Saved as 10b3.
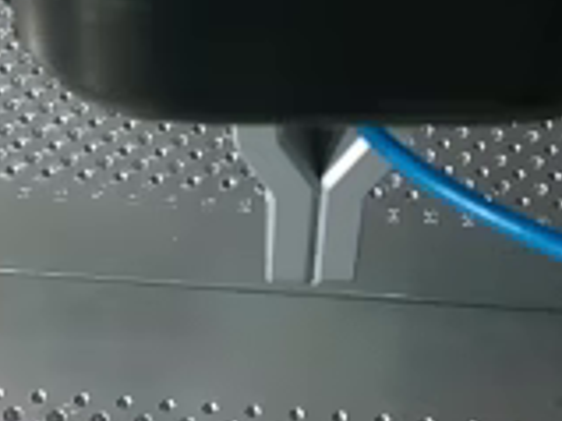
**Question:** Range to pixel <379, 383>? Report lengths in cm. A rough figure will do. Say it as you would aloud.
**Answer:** Fifty-one centimetres.

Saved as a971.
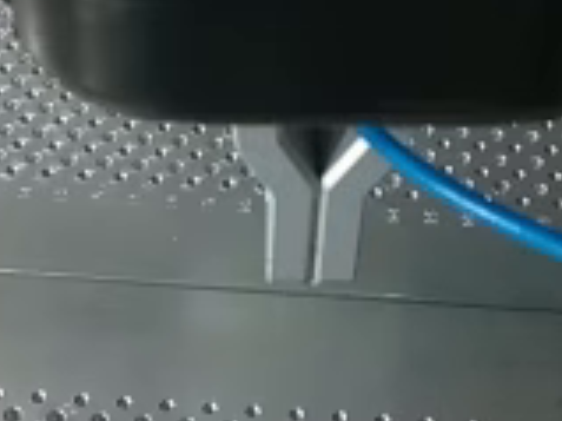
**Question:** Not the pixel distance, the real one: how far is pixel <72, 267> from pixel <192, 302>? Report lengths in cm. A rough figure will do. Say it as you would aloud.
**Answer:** Seven centimetres.

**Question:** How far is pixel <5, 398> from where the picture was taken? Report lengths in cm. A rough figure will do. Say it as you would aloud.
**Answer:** Forty-nine centimetres.

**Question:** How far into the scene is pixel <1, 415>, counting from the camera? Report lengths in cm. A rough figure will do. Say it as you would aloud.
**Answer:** Forty-nine centimetres.

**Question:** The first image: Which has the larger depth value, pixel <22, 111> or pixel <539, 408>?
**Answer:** Pixel <22, 111>.

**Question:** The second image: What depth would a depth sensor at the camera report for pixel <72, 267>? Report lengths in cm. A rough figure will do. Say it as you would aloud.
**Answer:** Fifty-four centimetres.

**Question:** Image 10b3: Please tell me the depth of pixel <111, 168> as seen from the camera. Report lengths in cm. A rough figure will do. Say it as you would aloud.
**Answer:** Fifty-nine centimetres.

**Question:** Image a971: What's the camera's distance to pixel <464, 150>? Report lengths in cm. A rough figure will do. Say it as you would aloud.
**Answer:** Sixty-one centimetres.

